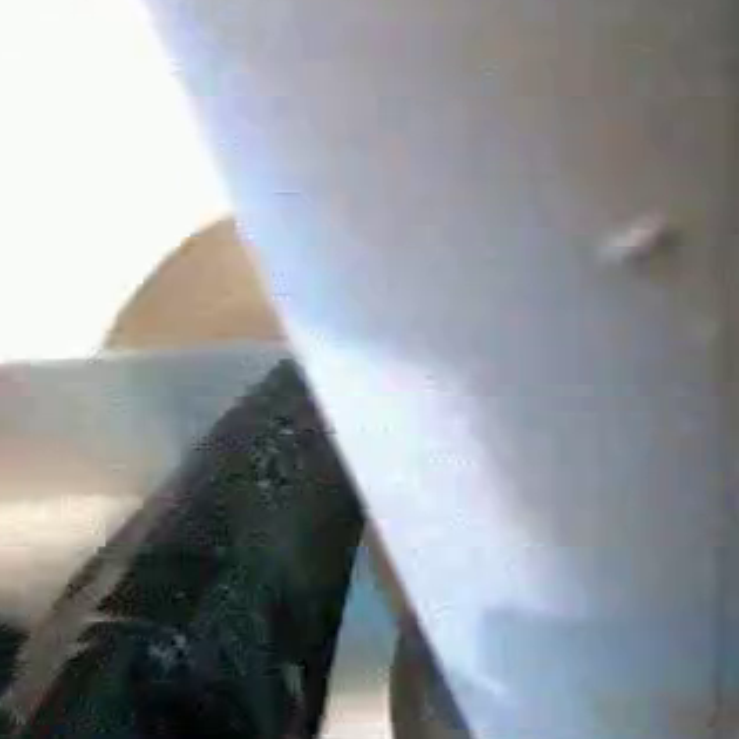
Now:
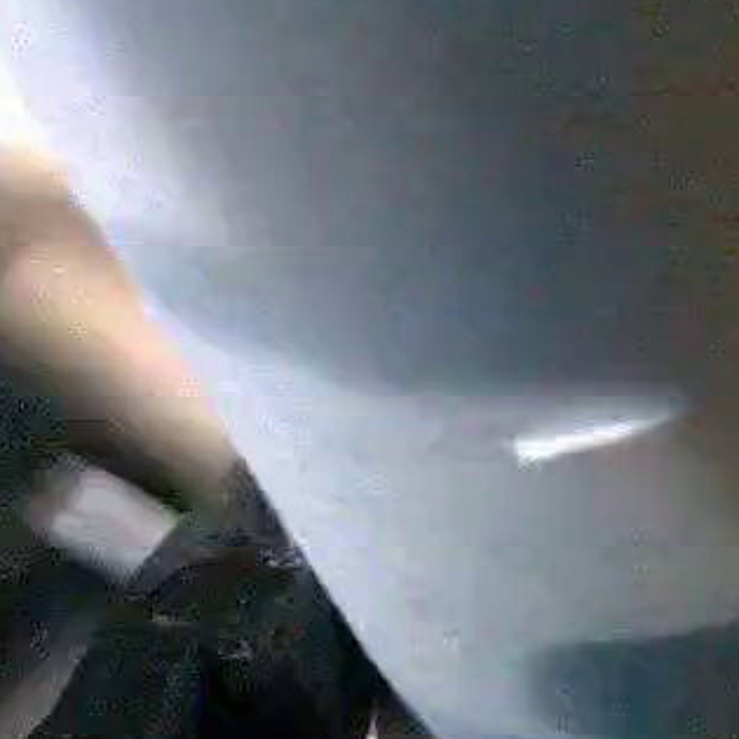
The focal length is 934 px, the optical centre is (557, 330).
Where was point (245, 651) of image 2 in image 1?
on the gripper
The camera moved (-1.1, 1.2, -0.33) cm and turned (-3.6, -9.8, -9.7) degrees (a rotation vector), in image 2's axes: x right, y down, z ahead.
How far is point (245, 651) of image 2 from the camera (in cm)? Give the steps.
Same point in image 1: it moves with the camera, so can't triangulate
Estimated depth: about 6.8 cm
